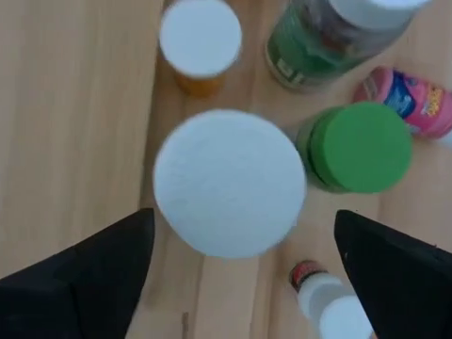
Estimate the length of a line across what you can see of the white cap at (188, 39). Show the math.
Physical size ~ 4.4 cm
Endpoints: (159, 39), (241, 39)
Size in the image = 241 - 159 = 82 px
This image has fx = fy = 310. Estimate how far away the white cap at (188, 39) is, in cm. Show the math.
Distance from the camera = focal length * physical size / size in the image = 310 * 4.4 / 82 = 16.6 cm
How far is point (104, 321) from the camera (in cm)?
7.0
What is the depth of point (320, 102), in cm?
23.6
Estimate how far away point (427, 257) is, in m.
0.070
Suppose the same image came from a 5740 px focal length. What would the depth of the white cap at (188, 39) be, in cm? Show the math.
Distance from the camera = focal length * physical size / size in the image = 5740 * 4.4 / 82 = 308.0 cm
